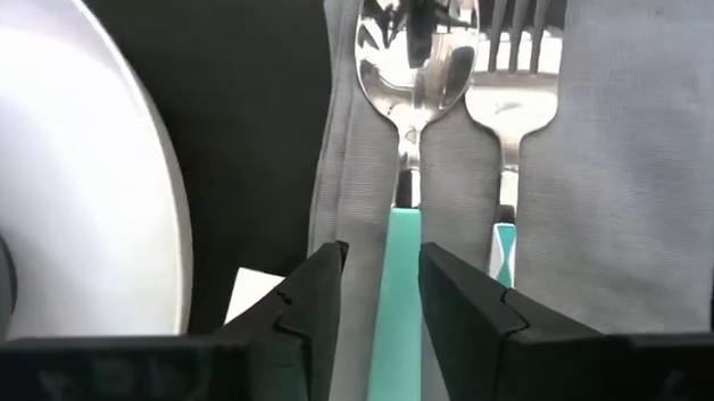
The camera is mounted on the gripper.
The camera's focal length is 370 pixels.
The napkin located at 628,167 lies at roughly 4.6 in from the camera.
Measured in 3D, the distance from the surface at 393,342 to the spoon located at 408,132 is 2.9 in.
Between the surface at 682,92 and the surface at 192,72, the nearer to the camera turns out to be the surface at 682,92.
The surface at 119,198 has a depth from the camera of 5.6 in.
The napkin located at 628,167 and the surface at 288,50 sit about 4.8 in from each other.
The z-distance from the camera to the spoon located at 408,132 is 5.1 in.
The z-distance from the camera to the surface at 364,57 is 5.2 in.
